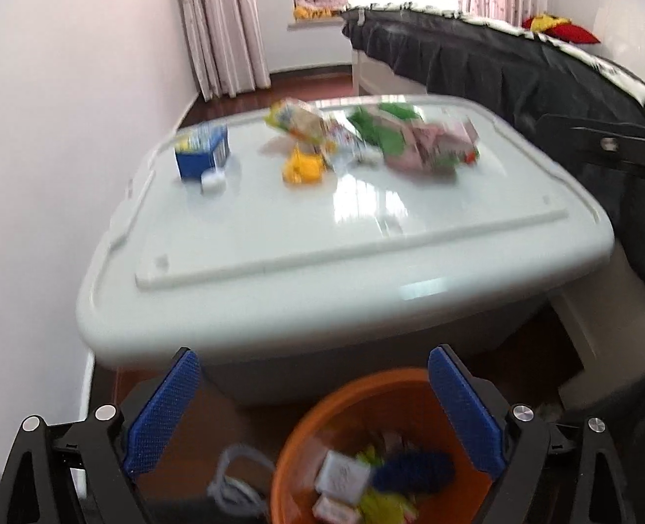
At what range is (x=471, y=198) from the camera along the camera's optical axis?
1.006 ft

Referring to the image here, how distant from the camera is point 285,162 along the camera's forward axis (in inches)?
14.95

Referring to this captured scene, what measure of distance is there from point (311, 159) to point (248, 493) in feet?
1.67

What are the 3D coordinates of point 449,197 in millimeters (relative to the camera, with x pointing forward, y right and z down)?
(309, 140, -71)

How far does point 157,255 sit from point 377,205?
0.764 ft

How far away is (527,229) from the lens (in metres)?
0.27

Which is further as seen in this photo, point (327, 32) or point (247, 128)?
point (327, 32)

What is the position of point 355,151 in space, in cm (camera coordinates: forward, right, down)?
(36.2, 4.2, -13.9)

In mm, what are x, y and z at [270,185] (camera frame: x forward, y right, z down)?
(345, -61, -90)

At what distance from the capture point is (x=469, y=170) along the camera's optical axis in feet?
1.14

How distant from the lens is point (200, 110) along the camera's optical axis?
5.400ft

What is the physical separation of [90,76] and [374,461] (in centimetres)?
107.7

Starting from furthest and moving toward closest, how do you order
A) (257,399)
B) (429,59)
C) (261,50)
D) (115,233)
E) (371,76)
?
1. (261,50)
2. (371,76)
3. (429,59)
4. (257,399)
5. (115,233)

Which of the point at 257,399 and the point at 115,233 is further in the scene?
the point at 257,399

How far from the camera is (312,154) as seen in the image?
36.5 cm

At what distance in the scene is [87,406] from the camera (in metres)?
0.41

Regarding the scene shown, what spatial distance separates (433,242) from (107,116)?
0.92 meters

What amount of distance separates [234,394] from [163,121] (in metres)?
1.22

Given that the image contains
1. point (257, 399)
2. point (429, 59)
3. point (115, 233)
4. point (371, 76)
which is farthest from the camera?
point (371, 76)

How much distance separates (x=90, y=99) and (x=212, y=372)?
788 millimetres

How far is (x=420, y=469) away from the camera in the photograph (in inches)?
12.96

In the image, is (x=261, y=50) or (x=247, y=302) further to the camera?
(x=261, y=50)

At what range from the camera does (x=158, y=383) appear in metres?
0.08
